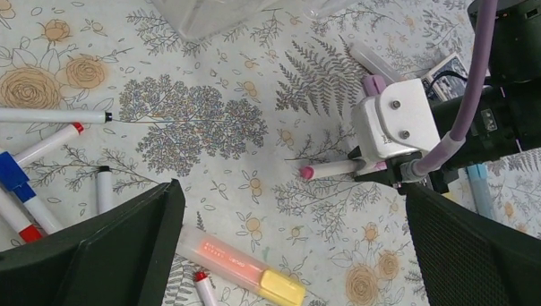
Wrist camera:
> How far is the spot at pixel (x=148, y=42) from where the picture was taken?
Approximately 13.4 in
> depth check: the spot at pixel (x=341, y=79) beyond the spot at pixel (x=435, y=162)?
Yes
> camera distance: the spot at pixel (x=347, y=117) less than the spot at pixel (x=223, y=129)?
No
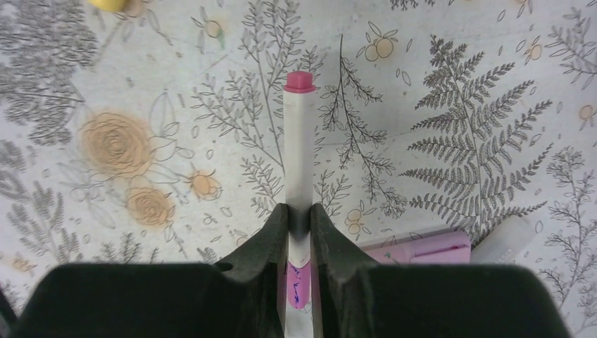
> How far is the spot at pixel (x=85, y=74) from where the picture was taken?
Approximately 6.4 in
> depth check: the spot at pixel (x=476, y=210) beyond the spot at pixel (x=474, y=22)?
Yes
